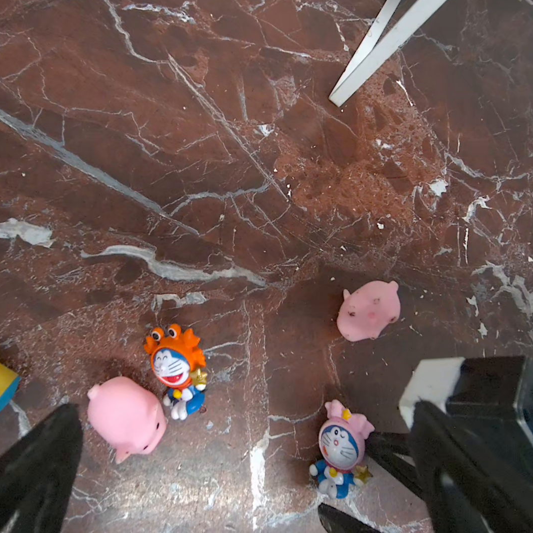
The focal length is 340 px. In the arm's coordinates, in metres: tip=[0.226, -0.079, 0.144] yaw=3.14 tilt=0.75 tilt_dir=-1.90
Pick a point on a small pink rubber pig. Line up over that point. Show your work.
Small pink rubber pig: pixel (124, 412)
Spot straight below the gripper: (186, 369)
Offset right in the image ≈ -0.033 m
Offset up in the image ≈ -0.020 m
Image right, in the arm's axes = (cos(yaw), sin(yaw)) = (cos(3.14), sin(3.14)) = (-1.000, 0.002)
Image up, in the arm's axes = (-sin(yaw), cos(yaw)) = (-0.002, -1.000)
Move = offset right * image right + offset up * image up = -0.033 * (-1.000, 0.002) + (-0.020) * (-0.002, -1.000) = (0.033, 0.020) m
New position = tip + move = (0.226, -0.079) + (0.033, 0.020) = (0.259, -0.059) m
Distance to move = sqrt(0.033^2 + 0.020^2) = 0.039 m
Lined up before the move (within 0.02 m)? 0.039 >= 0.02, so no
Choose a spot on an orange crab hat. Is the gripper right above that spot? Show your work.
Orange crab hat: pixel (175, 341)
Spot straight below the gripper: (186, 369)
Offset right in the image ≈ -0.007 m
Offset up in the image ≈ 0.015 m
Image right, in the arm's axes = (cos(yaw), sin(yaw)) = (cos(3.14), sin(3.14)) = (-1.000, 0.002)
Image up, in the arm's axes = (-sin(yaw), cos(yaw)) = (-0.002, -1.000)
Move = offset right * image right + offset up * image up = -0.007 * (-1.000, 0.002) + 0.015 * (-0.002, -1.000) = (0.007, -0.015) m
New position = tip + move = (0.226, -0.079) + (0.007, -0.015) = (0.233, -0.094) m
Distance to move = sqrt(0.007^2 + (-0.015)^2) = 0.017 m
Lined up (within 0.02 m)? 0.017 < 0.02, so yes
